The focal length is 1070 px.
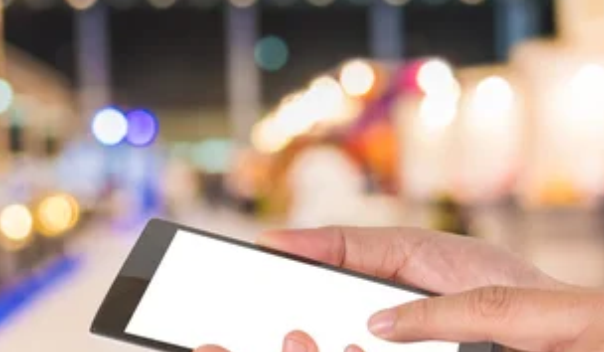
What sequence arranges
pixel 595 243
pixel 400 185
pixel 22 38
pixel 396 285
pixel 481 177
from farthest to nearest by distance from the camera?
pixel 22 38 → pixel 400 185 → pixel 481 177 → pixel 595 243 → pixel 396 285

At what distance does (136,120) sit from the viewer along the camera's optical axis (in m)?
22.0

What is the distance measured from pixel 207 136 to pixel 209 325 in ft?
70.4

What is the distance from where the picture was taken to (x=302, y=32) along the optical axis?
69.7ft

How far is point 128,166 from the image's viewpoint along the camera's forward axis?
23497 millimetres

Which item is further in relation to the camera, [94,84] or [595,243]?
[94,84]

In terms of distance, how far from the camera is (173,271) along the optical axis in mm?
1209

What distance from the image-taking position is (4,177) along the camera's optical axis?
9865 mm

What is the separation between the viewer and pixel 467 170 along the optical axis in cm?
1149

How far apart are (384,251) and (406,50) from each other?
66.3ft

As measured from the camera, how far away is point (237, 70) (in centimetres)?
2167

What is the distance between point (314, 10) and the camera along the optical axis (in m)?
21.2

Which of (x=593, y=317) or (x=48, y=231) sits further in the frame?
(x=48, y=231)

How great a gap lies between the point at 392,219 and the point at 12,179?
377cm

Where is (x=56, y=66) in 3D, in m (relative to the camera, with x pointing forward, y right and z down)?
(21.28, -4.89, -2.18)

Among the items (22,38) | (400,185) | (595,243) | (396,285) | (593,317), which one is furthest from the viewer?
(22,38)

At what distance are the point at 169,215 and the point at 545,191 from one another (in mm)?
12993

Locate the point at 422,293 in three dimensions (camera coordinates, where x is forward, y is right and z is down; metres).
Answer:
(1.21, 0.14, 0.13)

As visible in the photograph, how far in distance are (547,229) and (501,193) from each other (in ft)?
6.23

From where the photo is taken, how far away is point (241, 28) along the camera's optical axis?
70.0 ft

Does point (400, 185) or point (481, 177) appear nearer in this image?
point (481, 177)

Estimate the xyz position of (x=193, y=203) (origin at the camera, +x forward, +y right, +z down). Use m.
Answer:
(24.21, -2.46, 0.63)

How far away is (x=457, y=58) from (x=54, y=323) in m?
15.2
